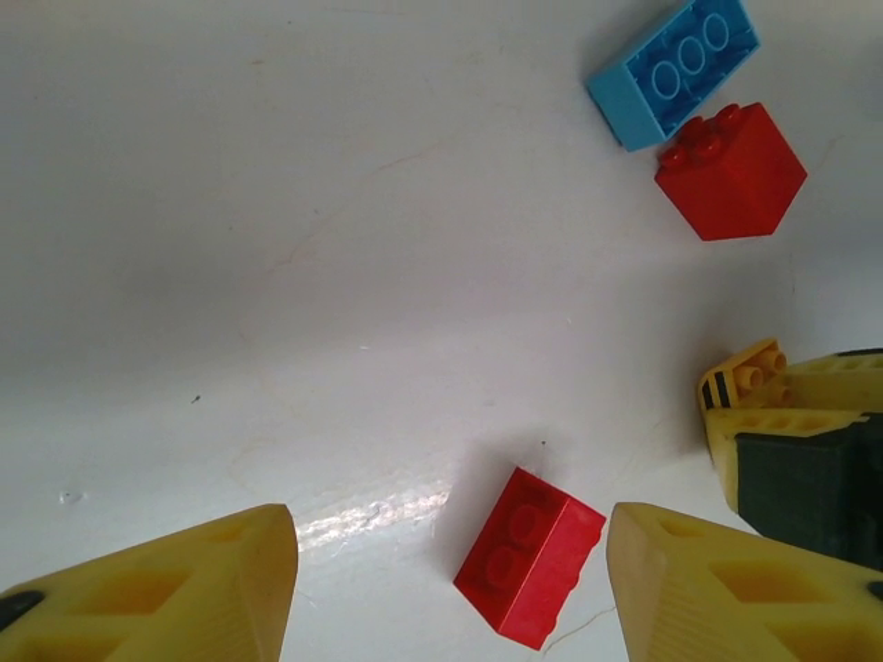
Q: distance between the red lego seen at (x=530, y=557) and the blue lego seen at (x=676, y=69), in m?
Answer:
About 0.176 m
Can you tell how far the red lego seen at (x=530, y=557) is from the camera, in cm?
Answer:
About 17.1 cm
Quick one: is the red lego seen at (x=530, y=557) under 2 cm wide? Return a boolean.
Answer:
False
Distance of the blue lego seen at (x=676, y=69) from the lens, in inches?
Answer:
About 7.6 in
